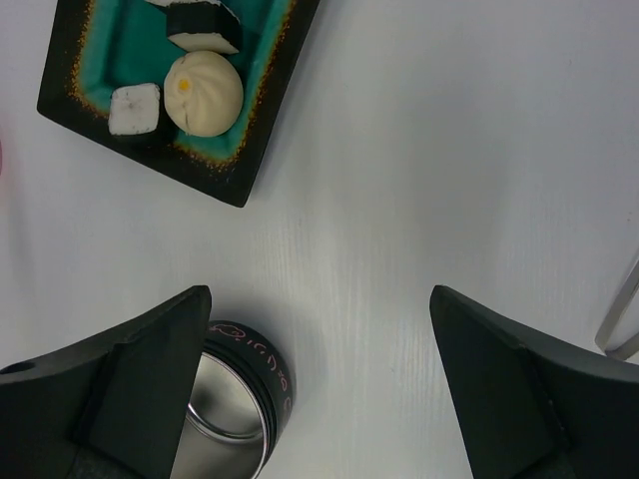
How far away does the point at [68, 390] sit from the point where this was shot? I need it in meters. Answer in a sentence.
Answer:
The photo places the point at [68, 390] at a depth of 0.067m.
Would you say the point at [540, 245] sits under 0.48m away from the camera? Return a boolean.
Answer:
true
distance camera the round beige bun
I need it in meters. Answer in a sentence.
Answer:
From the viewpoint of this photo, the round beige bun is 0.262m away.
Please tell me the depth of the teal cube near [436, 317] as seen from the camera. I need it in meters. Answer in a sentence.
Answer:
The camera can't see the teal cube from here.
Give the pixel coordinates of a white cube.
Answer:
[135, 109]
